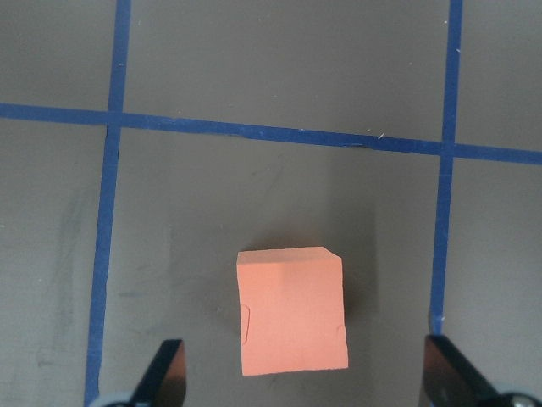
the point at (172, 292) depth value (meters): 0.269
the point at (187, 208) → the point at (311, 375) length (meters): 0.145
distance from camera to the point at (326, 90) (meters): 0.274
